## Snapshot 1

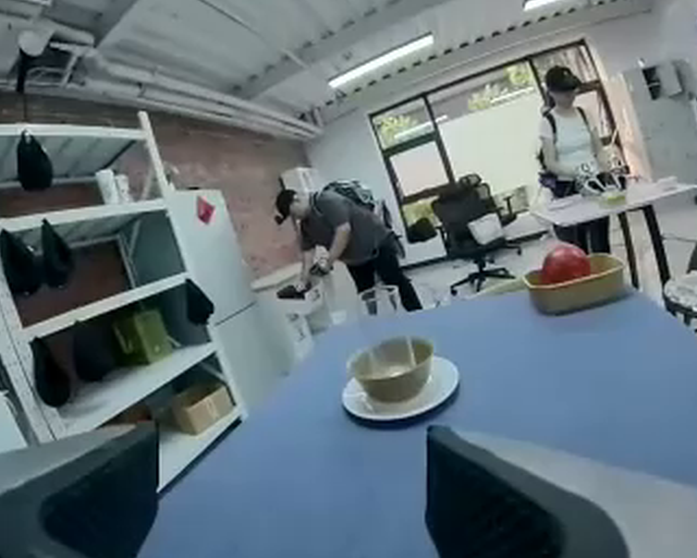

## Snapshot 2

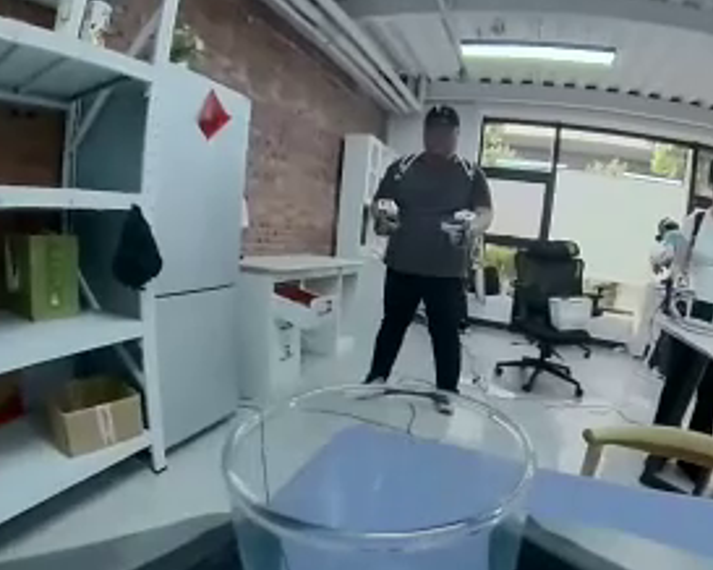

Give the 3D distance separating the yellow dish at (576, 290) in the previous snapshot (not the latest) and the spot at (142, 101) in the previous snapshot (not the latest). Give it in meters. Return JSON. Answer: {"result_m": 2.85}
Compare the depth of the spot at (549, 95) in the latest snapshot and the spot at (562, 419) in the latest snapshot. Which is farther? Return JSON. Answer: {"result": "spot at (549, 95) in the latest snapshot"}
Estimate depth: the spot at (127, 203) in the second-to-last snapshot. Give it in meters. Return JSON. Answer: {"result_m": 1.35}
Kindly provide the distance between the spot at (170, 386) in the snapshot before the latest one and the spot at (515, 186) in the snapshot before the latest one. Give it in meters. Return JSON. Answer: {"result_m": 4.78}
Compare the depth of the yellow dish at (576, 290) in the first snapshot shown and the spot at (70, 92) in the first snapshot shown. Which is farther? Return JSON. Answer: {"result": "spot at (70, 92) in the first snapshot shown"}
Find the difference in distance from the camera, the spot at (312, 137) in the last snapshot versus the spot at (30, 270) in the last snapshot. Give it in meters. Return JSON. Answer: {"result_m": 2.19}
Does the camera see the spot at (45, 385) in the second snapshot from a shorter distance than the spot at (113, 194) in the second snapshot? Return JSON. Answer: {"result": false}
